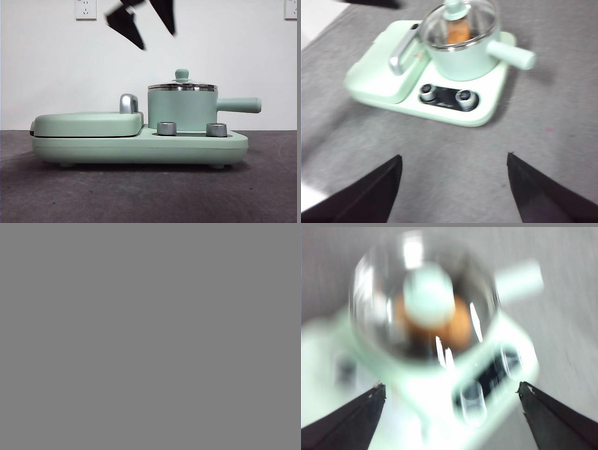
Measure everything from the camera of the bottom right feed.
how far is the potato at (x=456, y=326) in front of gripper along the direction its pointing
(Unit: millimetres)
119 millimetres.
